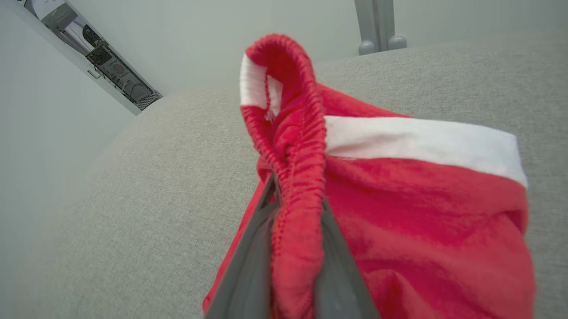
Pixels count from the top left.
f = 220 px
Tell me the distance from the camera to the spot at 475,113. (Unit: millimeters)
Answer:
176 mm
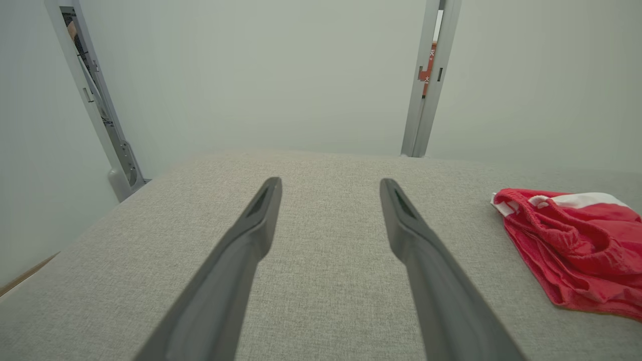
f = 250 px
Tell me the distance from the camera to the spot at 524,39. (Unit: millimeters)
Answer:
588 mm
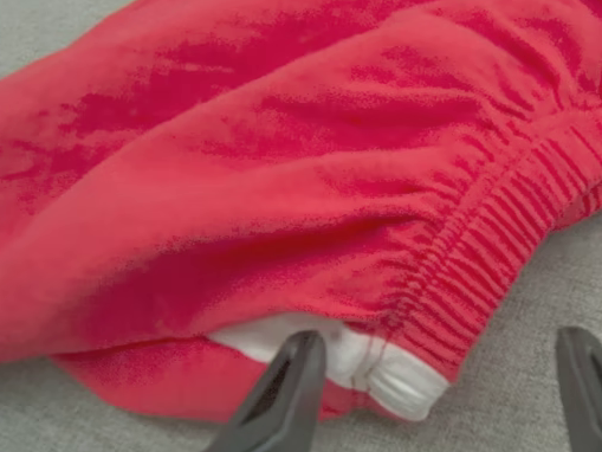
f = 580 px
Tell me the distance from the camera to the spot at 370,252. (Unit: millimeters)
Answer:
118 mm
